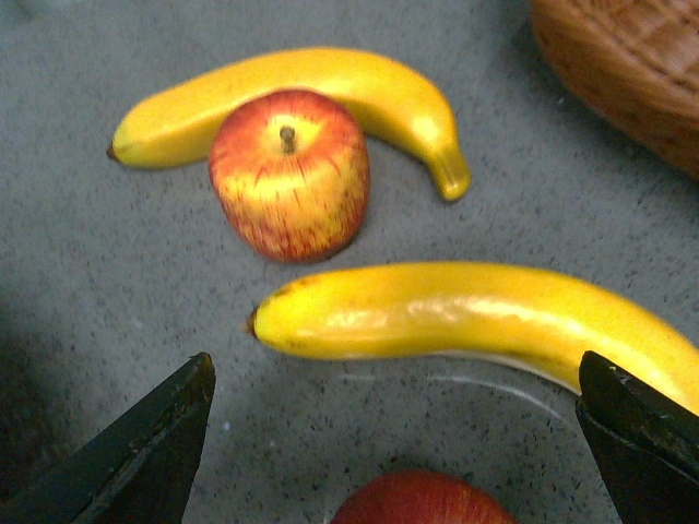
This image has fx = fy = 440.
Input: In 'from the camera, the apple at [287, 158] is on the ___ of the banana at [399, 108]', which option is incorrect, right or left?
Output: Right.
Input: Does moving the banana a short way to the left in the image take it farther from the apple?
Output: No.
